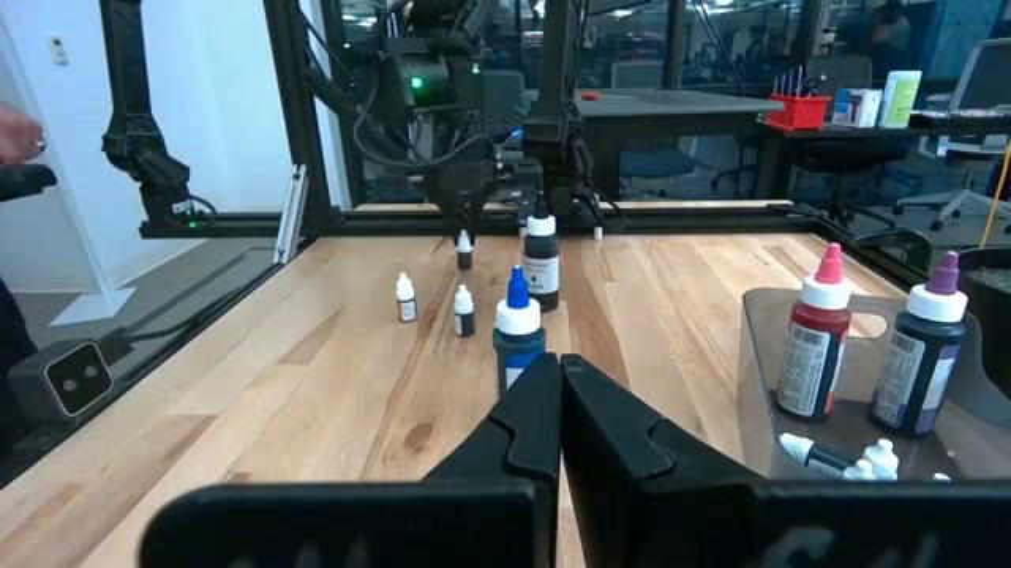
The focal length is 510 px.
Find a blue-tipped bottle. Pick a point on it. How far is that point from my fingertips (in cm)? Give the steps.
Where the fingertips would meet: pixel (562, 373), depth ≈ 10.9 cm
Blue-tipped bottle: pixel (517, 336), depth ≈ 31.5 cm
Ahead = object depth − fingertip depth = 31.5 − 10.9 = 20.6 cm
Right of the fingertips ≈ -0.7 cm
Down from the fingertips ≈ 1.3 cm
Total distance = √(ahead² + right² + down²) = √(20.6² + (-0.7)² + 1.3²) = 20.7 cm
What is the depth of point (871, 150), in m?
2.541
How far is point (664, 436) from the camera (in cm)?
6.8
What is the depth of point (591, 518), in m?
0.077
